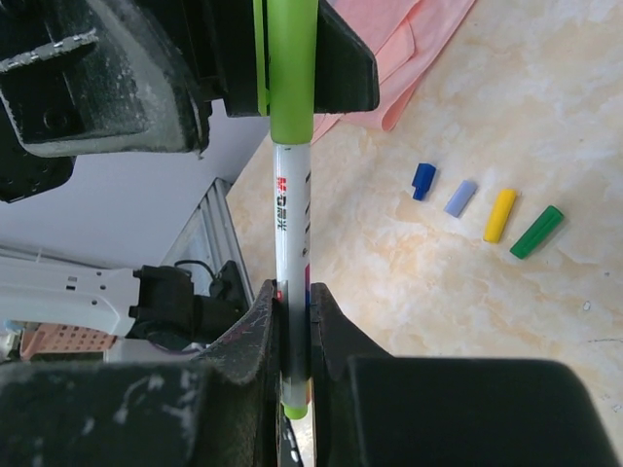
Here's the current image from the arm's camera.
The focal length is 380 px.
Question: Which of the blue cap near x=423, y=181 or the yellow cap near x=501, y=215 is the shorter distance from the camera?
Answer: The yellow cap

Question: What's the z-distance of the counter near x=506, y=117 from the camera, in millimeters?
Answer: 312 millimeters

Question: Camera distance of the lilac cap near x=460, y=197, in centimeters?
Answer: 31.6 centimeters

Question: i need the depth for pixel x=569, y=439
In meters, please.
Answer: 0.030 meters

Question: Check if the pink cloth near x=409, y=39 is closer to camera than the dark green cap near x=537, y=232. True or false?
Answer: False

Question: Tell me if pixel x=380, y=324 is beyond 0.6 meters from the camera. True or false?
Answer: False

